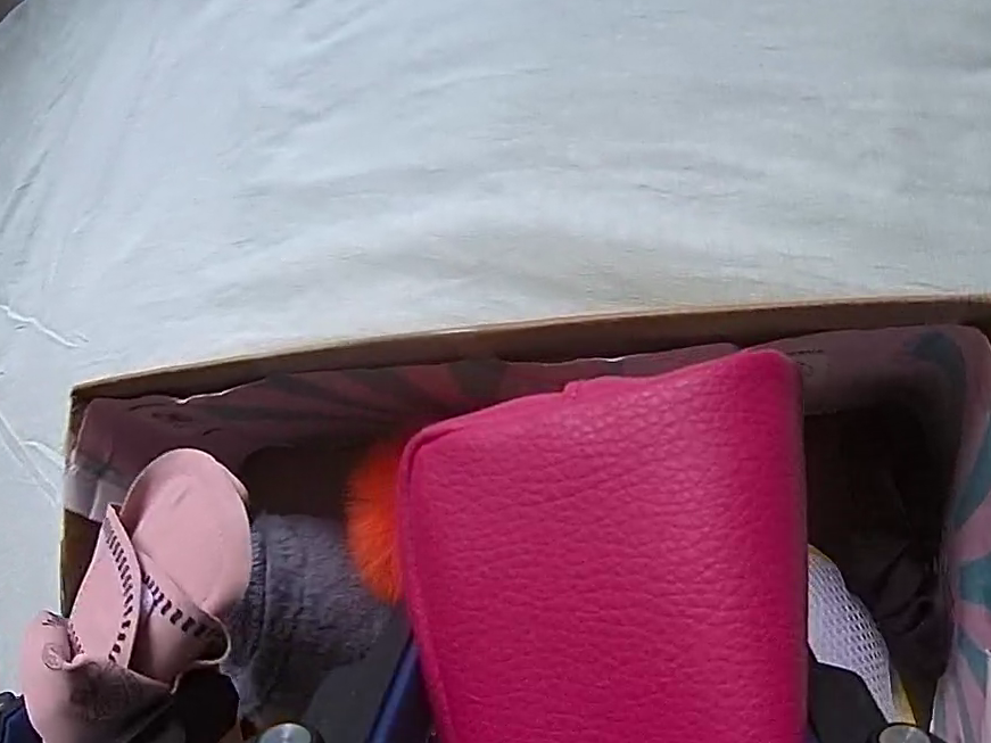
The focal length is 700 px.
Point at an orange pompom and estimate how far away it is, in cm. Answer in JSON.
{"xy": [374, 521], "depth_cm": 20.6}
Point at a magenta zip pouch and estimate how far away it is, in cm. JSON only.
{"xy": [621, 655], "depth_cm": 8.9}
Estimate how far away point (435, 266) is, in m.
0.29
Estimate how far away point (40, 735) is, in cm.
12.1
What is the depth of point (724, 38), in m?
0.27
